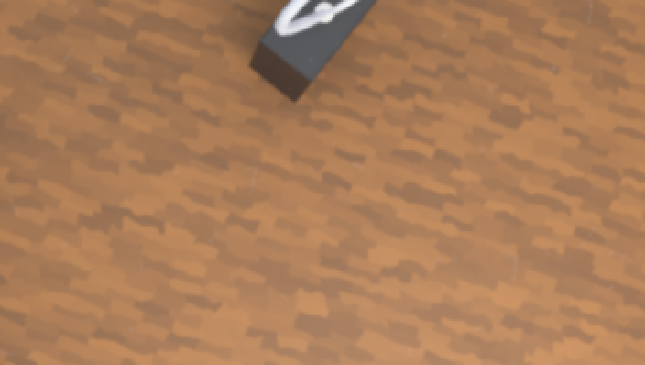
> Measure how far point (376, 21) and point (323, 33) are from each other. In m, please. Reply in plain English.
Straight-line distance, point (376, 21) to point (323, 33): 0.162 m.
> How far is point (319, 11) from me, looking through this camera (m)? Reply in plain English.
By my estimate, point (319, 11) is 1.068 m from the camera.
> Of point (323, 33) and point (596, 127), which lies nearer to the camera? Reply in plain English.
Of point (596, 127) and point (323, 33), the one nearer the lens is point (323, 33).
> distance camera point (376, 21)
In m, please. Reply in plain English.
By my estimate, point (376, 21) is 1.232 m from the camera.
> How far is point (631, 228) from me, looking through this camera (m)? Reply in plain English.
In this image, the depth of point (631, 228) is roughly 1.248 m.
